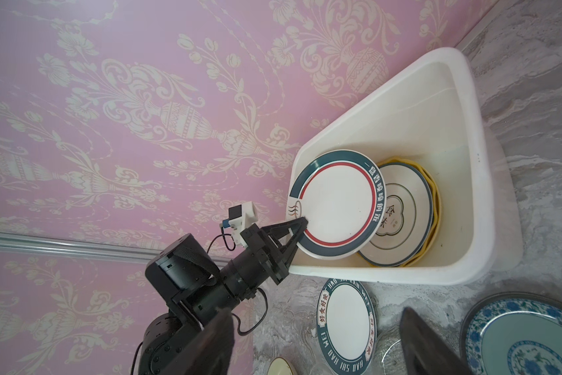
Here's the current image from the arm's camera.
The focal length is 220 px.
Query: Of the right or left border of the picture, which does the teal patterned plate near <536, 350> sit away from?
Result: Left
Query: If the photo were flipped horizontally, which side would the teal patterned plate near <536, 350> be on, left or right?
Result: Left
